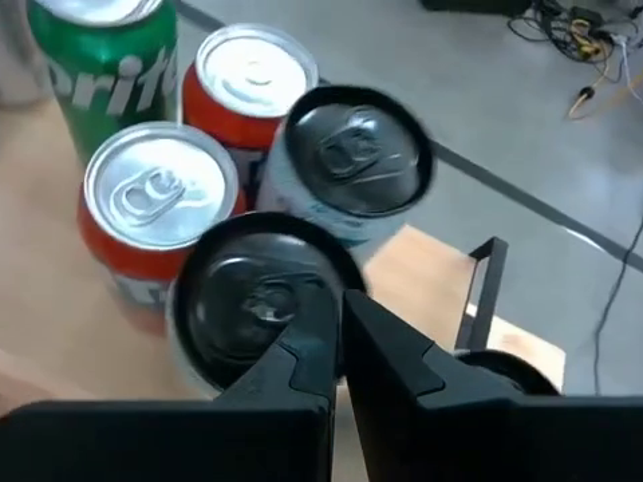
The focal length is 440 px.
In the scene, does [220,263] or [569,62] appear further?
[569,62]

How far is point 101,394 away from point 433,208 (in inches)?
59.39

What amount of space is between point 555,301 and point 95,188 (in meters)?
1.739

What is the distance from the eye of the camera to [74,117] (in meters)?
0.225

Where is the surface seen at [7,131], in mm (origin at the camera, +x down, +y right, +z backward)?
(-70, -203, -271)

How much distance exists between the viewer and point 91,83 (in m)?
0.199

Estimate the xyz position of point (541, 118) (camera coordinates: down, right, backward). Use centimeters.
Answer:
(-55.6, 99.7, -199.1)

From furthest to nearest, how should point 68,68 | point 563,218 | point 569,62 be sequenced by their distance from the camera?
point 569,62, point 563,218, point 68,68

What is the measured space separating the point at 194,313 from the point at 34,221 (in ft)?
0.649

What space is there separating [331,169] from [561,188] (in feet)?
6.527

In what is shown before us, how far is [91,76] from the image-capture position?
196 millimetres

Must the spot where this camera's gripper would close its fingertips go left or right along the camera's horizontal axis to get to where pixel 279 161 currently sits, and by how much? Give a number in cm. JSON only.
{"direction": "left", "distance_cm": 2.1}

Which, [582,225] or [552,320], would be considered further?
[582,225]

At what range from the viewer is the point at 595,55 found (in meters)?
2.303

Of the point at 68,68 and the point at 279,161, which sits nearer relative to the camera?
the point at 279,161

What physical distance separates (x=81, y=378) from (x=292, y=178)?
180 mm

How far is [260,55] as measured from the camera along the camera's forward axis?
0.644 feet

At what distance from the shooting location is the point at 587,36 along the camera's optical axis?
2342 mm

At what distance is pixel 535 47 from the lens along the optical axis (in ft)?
7.201

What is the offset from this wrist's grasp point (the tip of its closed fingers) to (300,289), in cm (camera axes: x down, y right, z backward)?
(-0.4, -1.3, -1.1)

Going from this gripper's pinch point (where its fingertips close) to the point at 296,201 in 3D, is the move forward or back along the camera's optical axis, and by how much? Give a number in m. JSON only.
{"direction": "forward", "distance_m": 0.028}

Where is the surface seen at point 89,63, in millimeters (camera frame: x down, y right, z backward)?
(-80, -105, -190)

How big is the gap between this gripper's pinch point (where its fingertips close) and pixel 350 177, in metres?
0.049

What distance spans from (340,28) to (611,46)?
1573 millimetres

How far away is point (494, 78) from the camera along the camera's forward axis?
6.618ft

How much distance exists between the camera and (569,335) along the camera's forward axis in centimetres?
156.0

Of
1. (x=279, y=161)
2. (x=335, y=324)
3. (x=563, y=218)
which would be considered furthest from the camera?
(x=563, y=218)
